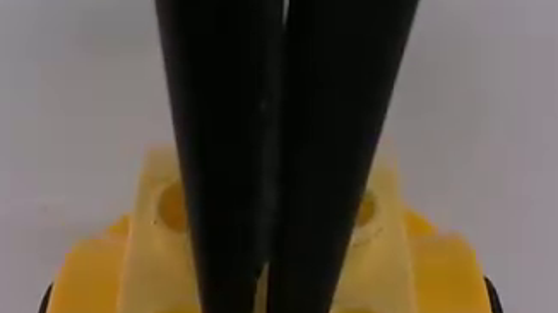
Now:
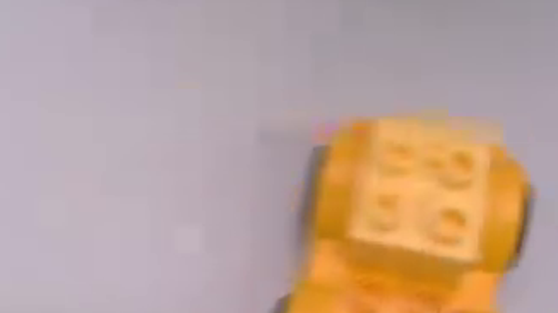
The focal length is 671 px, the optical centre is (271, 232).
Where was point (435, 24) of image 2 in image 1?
hidden
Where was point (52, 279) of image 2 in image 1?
out of view
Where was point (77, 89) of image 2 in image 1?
out of view
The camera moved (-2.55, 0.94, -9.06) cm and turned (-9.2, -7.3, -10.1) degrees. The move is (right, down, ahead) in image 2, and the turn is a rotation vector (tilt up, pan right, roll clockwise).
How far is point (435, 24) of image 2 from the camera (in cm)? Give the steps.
Match in image 1: hidden, so can't triangulate
Depth by eye ≈ 23.3 cm
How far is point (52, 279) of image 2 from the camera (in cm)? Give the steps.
Match in image 1: out of view, so can't triangulate
Depth by eye ≈ 20.2 cm
